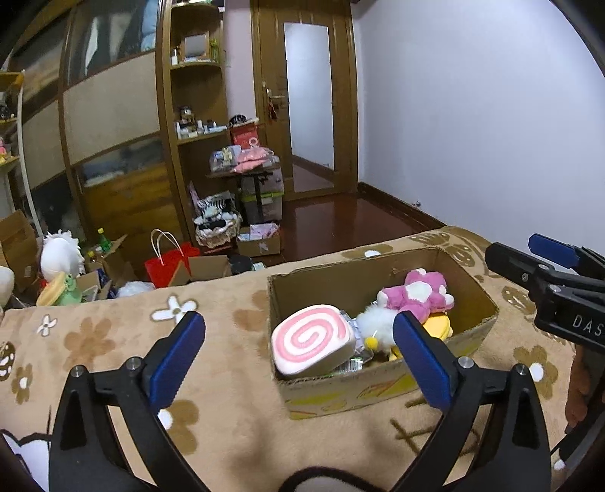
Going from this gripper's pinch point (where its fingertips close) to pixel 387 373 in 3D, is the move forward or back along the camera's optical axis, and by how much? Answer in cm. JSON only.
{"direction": "forward", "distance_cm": 3.8}

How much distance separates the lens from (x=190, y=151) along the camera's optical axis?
1.231 m

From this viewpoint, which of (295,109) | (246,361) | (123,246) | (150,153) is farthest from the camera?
(295,109)

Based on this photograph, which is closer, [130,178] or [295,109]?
[130,178]

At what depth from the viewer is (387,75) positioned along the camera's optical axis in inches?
53.52

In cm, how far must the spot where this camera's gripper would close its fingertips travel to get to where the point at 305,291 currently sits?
15.9

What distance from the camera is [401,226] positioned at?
1601 millimetres

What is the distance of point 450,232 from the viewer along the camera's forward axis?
53.8 cm

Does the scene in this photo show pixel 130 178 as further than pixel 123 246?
Yes

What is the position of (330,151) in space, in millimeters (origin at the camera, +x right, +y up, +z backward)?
(286, 871, -1978)

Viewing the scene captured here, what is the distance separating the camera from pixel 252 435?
0.631 ft

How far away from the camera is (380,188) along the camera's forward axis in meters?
1.923

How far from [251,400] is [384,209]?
1.899 meters

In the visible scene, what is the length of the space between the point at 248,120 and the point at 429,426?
71.32 inches

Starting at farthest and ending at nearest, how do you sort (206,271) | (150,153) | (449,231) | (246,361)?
1. (150,153)
2. (206,271)
3. (449,231)
4. (246,361)

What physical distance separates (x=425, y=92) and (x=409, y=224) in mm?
980

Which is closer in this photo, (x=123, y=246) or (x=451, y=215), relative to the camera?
(x=123, y=246)

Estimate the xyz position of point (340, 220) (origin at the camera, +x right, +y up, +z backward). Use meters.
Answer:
(0.310, 0.202, -1.724)

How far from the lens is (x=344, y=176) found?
2.104 metres

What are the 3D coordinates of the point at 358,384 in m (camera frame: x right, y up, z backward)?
(0.052, -0.119, -0.172)

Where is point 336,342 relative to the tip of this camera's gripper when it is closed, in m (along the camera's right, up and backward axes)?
(0.031, -0.043, -0.048)

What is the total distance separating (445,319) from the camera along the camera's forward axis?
0.242 metres

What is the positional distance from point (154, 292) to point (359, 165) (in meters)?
2.140

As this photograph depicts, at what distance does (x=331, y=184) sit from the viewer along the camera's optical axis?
7.037 ft

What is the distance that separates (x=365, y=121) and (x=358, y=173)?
0.533 m

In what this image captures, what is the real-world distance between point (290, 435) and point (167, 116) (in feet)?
4.277

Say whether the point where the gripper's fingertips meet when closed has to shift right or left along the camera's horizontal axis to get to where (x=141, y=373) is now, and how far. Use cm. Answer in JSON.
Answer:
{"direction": "left", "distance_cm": 5.3}
